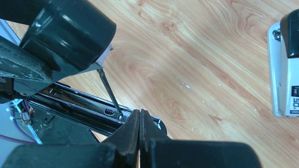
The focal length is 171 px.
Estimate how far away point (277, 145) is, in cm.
26.6
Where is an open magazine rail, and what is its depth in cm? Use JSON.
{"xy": [88, 107], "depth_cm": 15.8}
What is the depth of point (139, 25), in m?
0.359
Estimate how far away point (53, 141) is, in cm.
40.2
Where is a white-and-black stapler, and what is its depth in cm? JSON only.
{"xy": [288, 79], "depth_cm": 23.2}
